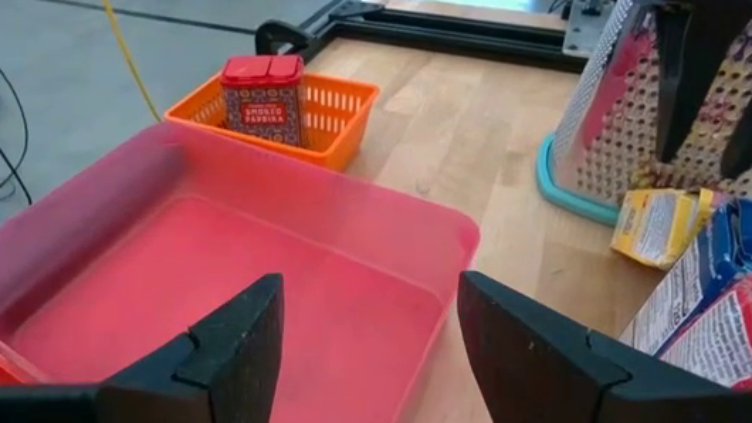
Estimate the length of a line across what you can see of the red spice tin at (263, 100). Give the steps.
Actual size ≈ 6.1 cm
Edge pixels: (226, 100), (301, 100)
Size in the image = 301 - 226 = 75 px
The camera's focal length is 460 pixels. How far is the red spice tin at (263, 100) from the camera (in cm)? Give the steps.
Depth = focal length × actual size / size in the image = 460 × 6.1 / 75 = 37.4 cm
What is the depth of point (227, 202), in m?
0.369
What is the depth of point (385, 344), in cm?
27.7
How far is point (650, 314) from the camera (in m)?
0.222
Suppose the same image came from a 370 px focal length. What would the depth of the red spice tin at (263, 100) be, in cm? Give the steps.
Depth = focal length × actual size / size in the image = 370 × 6.1 / 75 = 30.1 cm
